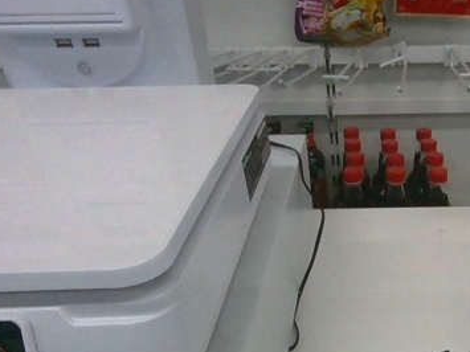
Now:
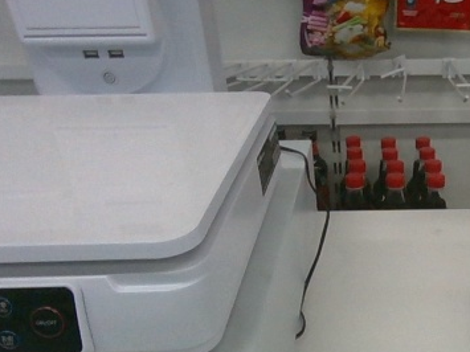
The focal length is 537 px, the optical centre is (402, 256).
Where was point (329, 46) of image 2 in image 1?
[325, 33]
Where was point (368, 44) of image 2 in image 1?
[367, 30]
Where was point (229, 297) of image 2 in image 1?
[208, 322]
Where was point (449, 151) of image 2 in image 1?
[451, 142]
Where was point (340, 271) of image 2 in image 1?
[337, 276]
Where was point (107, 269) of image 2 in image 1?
[61, 299]
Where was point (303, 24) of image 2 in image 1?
[298, 9]
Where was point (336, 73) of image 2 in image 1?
[333, 61]
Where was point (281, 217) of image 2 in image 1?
[271, 222]
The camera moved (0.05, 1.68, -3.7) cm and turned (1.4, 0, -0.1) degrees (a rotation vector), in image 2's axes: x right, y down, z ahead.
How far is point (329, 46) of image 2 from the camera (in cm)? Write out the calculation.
In image 1: (325, 33)
Lens distortion: small
Without the rotation = (325, 33) rotated by (-1.4, 0, 0.1) degrees = (326, 48)
Disparity in x = 326 - 329 = -3 px, too small to triangulate
Depth by eye ≈ 97.1 cm
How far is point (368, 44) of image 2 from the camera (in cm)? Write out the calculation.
In image 1: (367, 30)
Lens distortion: small
Without the rotation = (367, 30) rotated by (-1.4, 0, 0.1) degrees = (368, 45)
Disparity in y = 45 - 44 = 1 px, too small to triangulate
Depth by eye ≈ 95.7 cm
